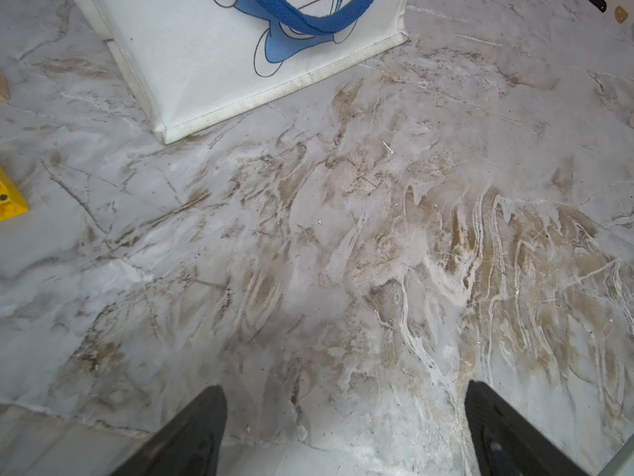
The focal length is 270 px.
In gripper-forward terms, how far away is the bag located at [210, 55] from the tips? 20.6 centimetres
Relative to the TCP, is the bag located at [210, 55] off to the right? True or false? false
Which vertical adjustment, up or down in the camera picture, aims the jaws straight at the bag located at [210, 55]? up
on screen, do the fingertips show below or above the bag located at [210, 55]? below
